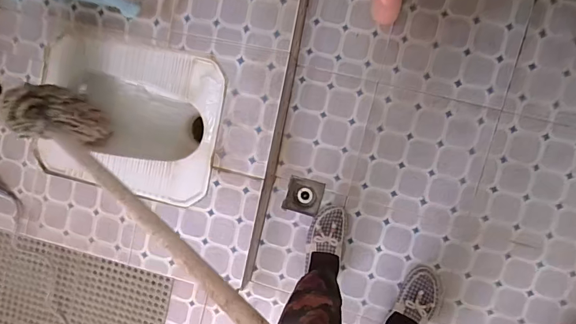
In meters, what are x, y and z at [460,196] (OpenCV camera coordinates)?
(0.432, 0.086, 1.037)

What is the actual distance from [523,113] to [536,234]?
30.1 cm

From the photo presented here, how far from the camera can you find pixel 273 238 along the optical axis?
111.9cm

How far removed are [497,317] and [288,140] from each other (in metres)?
0.69

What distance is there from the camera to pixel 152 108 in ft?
3.76

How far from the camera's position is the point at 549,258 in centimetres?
101.8

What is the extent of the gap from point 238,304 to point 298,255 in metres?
0.59

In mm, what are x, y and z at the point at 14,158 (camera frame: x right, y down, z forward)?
(-733, -8, 1107)

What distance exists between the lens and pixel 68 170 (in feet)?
3.53

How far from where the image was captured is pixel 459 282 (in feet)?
3.45

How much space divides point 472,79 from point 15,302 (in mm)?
1441

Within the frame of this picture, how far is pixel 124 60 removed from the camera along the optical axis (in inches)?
42.73

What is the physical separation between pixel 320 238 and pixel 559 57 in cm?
73.0

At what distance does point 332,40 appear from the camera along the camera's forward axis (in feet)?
3.49

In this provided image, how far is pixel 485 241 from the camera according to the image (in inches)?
40.59

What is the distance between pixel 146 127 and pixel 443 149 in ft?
2.64

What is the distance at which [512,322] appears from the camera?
1.03 metres

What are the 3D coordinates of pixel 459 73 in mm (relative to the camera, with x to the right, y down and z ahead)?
(425, -219, 1024)
